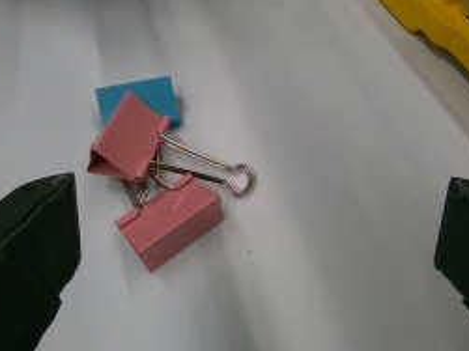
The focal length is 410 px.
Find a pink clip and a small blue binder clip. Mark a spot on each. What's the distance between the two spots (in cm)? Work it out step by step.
Pink clip: pixel (182, 213), depth ≈ 17.6 cm
Small blue binder clip: pixel (152, 90), depth ≈ 22.1 cm
Difference in the image plane ≈ 6.4 cm
Depth difference = 22.1 − 17.6 = 4.5 cm
Total distance = √(difference in the image plane² + depth difference²) = √(6.4² + 4.5²) = 7.8 cm
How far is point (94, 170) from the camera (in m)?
0.196
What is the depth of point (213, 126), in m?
0.227
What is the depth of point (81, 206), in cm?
20.1
